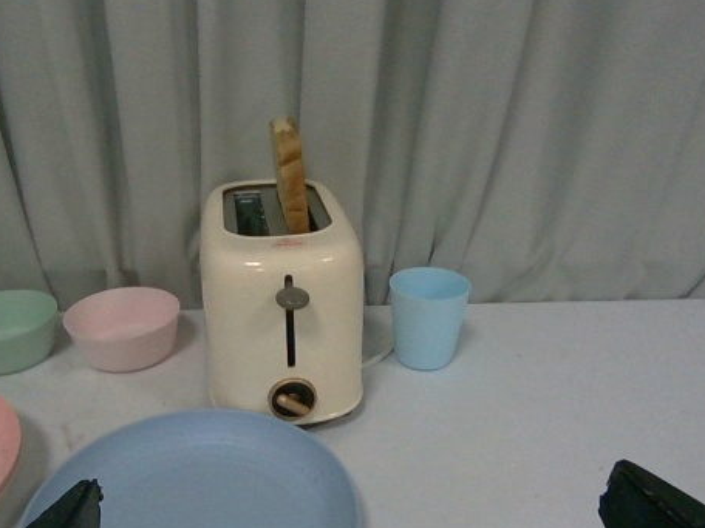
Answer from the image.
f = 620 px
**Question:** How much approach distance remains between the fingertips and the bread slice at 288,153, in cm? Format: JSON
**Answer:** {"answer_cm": 43.6}

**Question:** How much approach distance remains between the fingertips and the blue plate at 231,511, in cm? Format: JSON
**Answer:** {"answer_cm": 24.8}

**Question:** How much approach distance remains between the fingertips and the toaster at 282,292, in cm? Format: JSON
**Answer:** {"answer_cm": 33.1}

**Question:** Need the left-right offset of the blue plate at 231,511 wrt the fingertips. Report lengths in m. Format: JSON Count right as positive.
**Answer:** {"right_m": -0.042}

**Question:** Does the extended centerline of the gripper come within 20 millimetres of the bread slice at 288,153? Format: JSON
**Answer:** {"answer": false}

